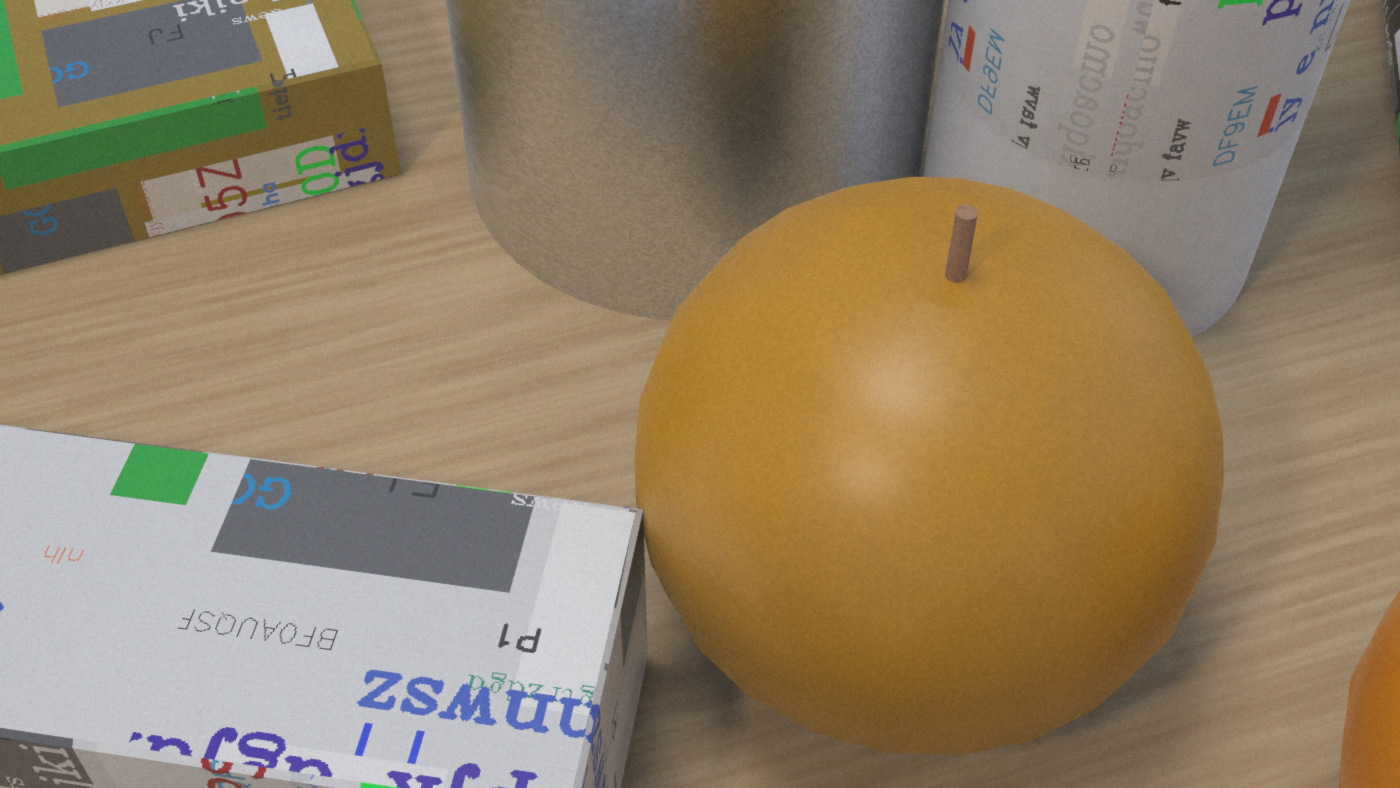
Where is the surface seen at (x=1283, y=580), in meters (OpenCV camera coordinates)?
(0.089, 0.029, 0.250)

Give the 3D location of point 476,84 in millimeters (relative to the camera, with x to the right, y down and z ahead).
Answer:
(-37, -51, 270)

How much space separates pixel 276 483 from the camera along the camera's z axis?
0.213 meters

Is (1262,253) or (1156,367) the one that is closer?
(1156,367)

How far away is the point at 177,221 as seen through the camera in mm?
295

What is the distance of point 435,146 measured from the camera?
31.4cm

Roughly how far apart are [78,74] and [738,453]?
0.159 metres

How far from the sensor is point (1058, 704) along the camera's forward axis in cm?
19.6

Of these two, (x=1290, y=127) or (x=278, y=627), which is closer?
(x=278, y=627)

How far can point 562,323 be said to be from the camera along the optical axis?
28.4 cm

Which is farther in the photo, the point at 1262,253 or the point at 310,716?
the point at 1262,253

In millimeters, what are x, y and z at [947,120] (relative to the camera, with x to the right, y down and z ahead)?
(41, -45, 270)

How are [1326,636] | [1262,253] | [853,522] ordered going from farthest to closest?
[1262,253]
[1326,636]
[853,522]

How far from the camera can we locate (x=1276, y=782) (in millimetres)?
228

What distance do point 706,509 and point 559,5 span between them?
0.285 feet

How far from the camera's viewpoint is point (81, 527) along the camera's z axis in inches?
8.21

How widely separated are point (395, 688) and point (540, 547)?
2.6cm

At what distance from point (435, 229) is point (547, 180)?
0.038 meters

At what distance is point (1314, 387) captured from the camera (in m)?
0.275

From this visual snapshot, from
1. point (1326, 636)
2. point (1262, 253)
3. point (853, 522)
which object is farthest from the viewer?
point (1262, 253)

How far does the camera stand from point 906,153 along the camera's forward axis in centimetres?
28.2

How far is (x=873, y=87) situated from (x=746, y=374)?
0.275 ft

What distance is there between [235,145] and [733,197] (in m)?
0.092
